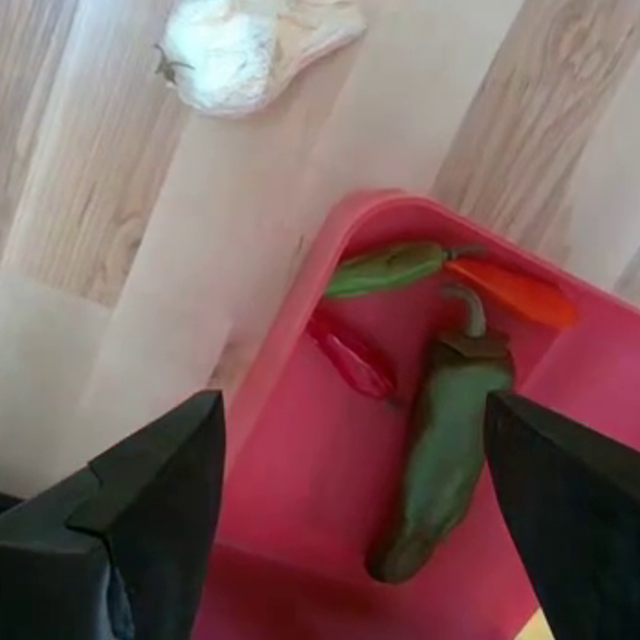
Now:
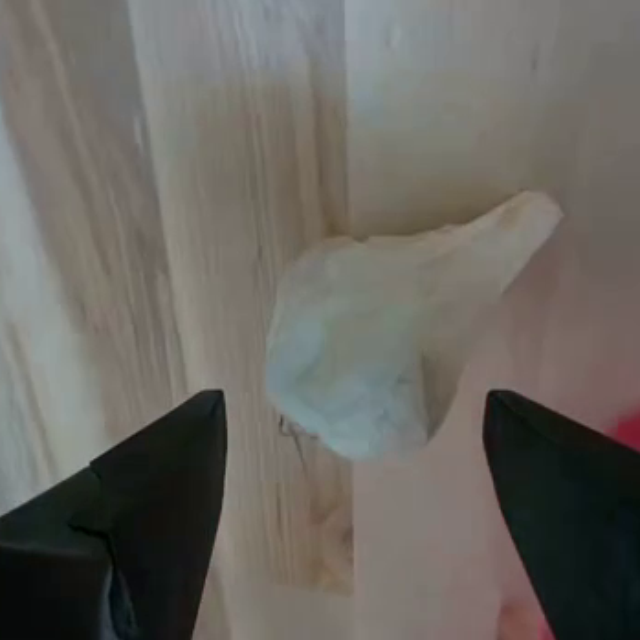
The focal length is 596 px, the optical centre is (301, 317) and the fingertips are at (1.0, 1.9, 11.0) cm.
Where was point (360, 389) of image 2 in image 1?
[241, 34]
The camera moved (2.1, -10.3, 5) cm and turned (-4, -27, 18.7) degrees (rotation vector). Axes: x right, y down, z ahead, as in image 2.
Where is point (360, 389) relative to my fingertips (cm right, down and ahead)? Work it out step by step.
In image 1: (241, 34)
Lens distortion: small
Without the rotation = (241, 34) rotated by (4, 27, -18.7) degrees = (425, -38)
Disparity in y = -38 - 389 = -427 px
Pixels from centre = -38 - 317 = -355 px
Depth = (focal length · move down - pixels from centre · move ahead) / disparity = (596 · (-10.3) - (-355) · 5) / (-427) = (-6138.8 - (-1775)) / (-427) = -4363.8 / (-427) = 10.2 cm
Right of the camera = (x - centre x) · depth / focal length = (360 - 301) · 10.2 / 596 = 1.0 cm
Down from the camera = (y - centre y) · depth / focal length = (389 - 317) · 10.2 / 596 = 1.2 cm
From the fingertips = (right, down, depth) - fingertips = (1.0, 1.2, 10.2) - (1.0, 1.9, 11.0) = (0.0, -0.7, -0.8) cm
Between the fingers? yes
